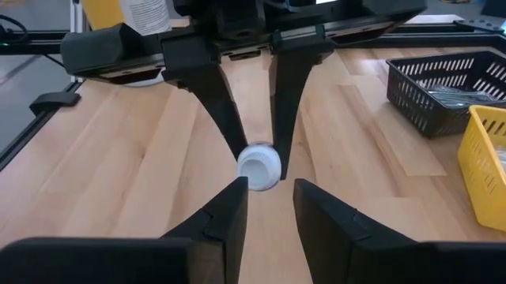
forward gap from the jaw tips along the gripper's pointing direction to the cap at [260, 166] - 2 cm.
